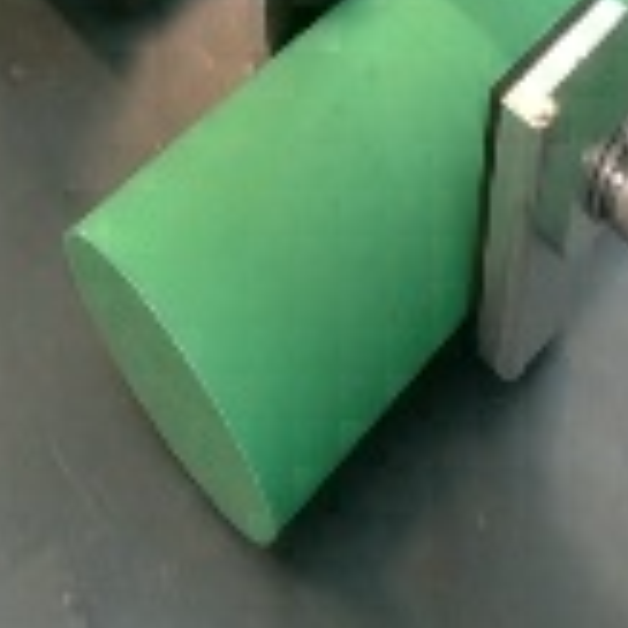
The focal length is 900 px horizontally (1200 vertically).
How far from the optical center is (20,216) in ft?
0.531

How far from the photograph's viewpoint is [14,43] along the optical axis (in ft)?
0.600

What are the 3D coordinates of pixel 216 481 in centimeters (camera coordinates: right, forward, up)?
(-1.4, 12.9, -1.8)

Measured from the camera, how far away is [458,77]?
133 mm

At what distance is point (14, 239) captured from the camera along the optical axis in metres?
0.160

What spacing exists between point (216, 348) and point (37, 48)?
0.294ft

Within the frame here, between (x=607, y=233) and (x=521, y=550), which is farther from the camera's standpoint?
(x=607, y=233)

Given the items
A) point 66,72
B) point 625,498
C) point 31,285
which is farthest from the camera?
point 66,72

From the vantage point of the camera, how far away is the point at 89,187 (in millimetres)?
164

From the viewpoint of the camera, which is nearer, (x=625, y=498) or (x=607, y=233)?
(x=625, y=498)

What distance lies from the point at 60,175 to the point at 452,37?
0.074 metres

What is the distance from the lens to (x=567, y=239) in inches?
4.74

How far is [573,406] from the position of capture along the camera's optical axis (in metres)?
0.140

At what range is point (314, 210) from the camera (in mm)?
122

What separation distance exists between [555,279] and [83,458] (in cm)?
7.4

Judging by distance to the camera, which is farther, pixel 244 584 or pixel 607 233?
pixel 607 233

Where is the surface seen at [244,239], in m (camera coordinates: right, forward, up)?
(-0.009, 0.119, 0.007)

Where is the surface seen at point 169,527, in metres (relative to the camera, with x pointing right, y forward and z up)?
(-0.021, 0.133, -0.024)

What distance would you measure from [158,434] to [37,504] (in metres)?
0.019

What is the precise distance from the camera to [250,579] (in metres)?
0.129

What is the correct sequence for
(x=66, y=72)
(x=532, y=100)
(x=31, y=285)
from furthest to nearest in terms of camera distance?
(x=66, y=72)
(x=31, y=285)
(x=532, y=100)

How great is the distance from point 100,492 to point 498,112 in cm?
7.1
